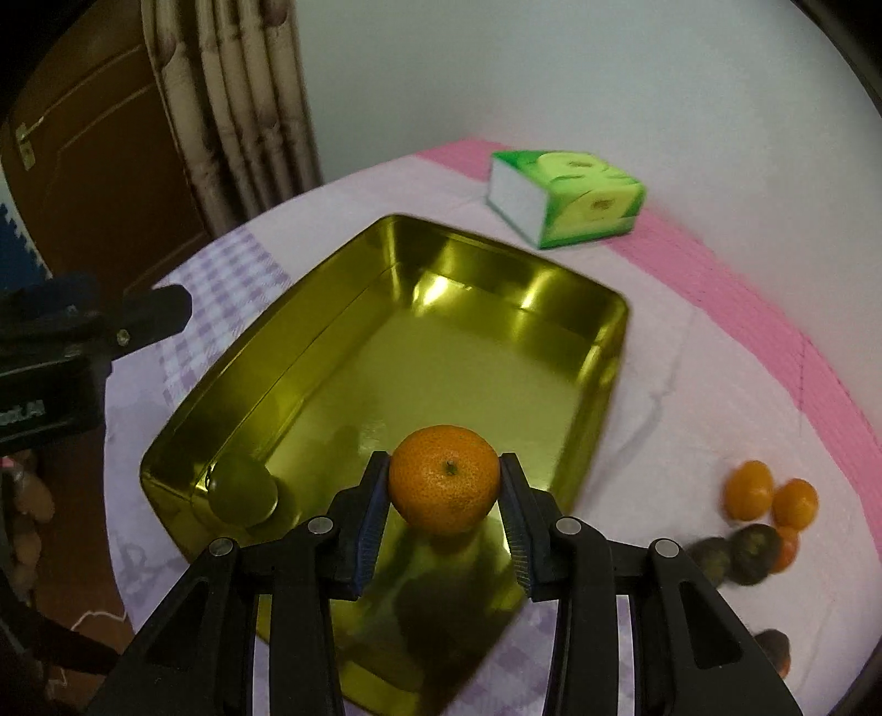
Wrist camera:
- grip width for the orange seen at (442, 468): 0.04 meters.
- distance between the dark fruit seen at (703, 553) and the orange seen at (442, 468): 0.15 meters.
